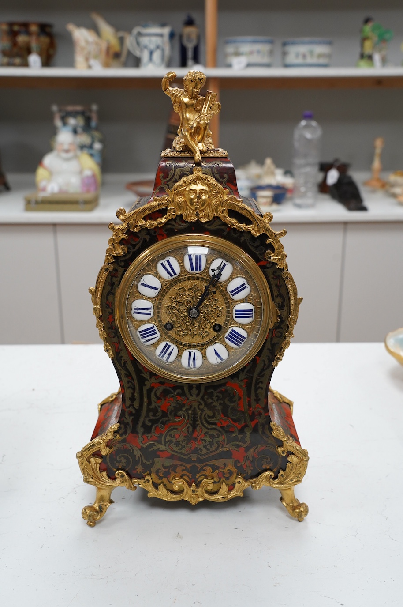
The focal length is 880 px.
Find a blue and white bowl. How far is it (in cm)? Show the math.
Position in the image: (307, 53)
Edge pixels: (282, 53), (331, 52)
Size in pixels = √((331 - 282)² + (53 - 52)²) = 49 px
Physical size ≈ 9.5 cm
Depth = focal length × physical size / size in pixels = 880 × 9.5 / 49 = 170.6 cm
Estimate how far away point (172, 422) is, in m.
0.954
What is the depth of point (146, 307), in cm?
92.8
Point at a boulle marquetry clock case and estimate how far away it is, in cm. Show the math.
Position in the image: (193, 333)
Edge pixels: (193, 71), (193, 504)
Size in pixels = 504 - 71 = 433 px
Physical size ≈ 46.2 cm
Depth = focal length × physical size / size in pixels = 880 × 46.2 / 433 = 93.9 cm
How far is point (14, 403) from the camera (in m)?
1.106
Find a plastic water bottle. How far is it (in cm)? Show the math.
Position in the image: (306, 160)
Edge pixels: (305, 207), (308, 111)
Size in pixels = √((308 - 305)² + (207 - 111)²) = 96 px
Physical size ≈ 20.0 cm
Depth = focal length × physical size / size in pixels = 880 × 20.0 / 96 = 183.3 cm
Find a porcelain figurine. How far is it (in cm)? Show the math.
Position in the image: (67, 168)
Edge pixels: (43, 156), (99, 184)
Size in pixels = √((99 - 43)² + (184 - 156)²) = 63 px
Physical size ≈ 12.3 cm
Depth = focal length × physical size / size in pixels = 880 × 12.3 / 63 = 171.8 cm
